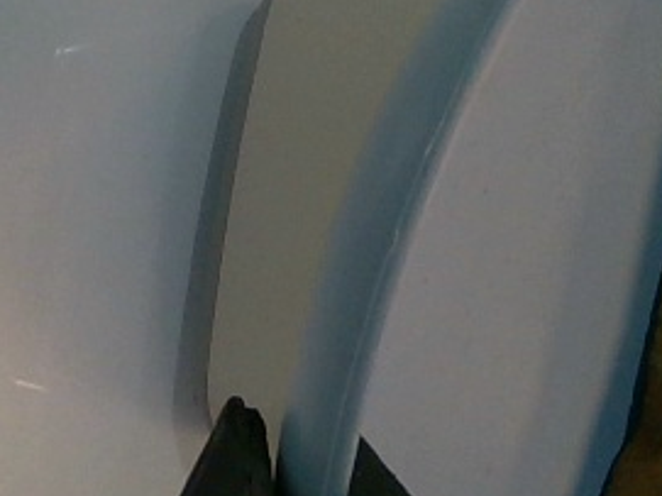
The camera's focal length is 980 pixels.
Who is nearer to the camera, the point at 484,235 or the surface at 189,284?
The point at 484,235
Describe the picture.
A dim close-up shows smooth, pale bluish-white surfaces with a curved raised edge, dark gripper tips at the bottom, and a bit of brown at the lower right.
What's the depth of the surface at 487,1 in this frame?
Around 8.5 cm
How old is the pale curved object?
I can't tell its age from this photo.
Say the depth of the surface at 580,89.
Around 13.0 cm
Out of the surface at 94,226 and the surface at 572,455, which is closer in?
The surface at 572,455
